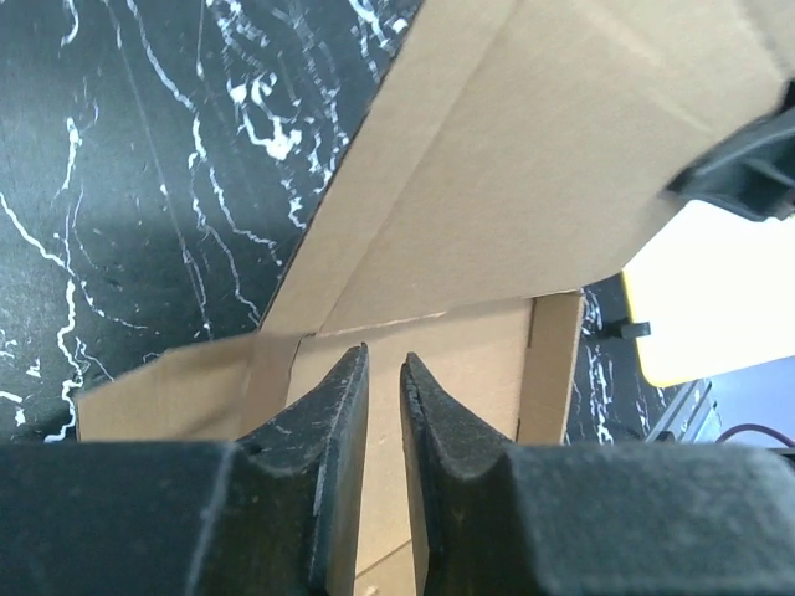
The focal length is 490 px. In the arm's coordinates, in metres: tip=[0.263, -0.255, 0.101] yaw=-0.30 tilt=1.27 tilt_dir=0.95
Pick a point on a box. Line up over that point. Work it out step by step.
Box: pixel (531, 124)
Spot straight below the gripper: (242, 382)
Offset right in the image: about -0.006 m (as if seen from straight overhead; perspective puts the point's pixel right of the landing spot)
Offset up in the image: about 0.053 m
Image right, in the arm's axes = (cos(yaw), sin(yaw)) = (cos(-0.30), sin(-0.30)) = (0.955, -0.296)
Image up, in the arm's axes = (-sin(yaw), cos(yaw)) = (0.296, 0.955)
Move = offset right * image right + offset up * image up = -0.006 * (0.955, -0.296) + 0.053 * (0.296, 0.955) = (0.010, 0.052) m
Target = tip + move = (0.263, -0.255) + (0.010, 0.052) = (0.273, -0.203) m
Distance to move = sqrt(0.010^2 + 0.052^2) = 0.053 m
Lined up before the move (within 0.02 m)? 0.053 >= 0.02, so no
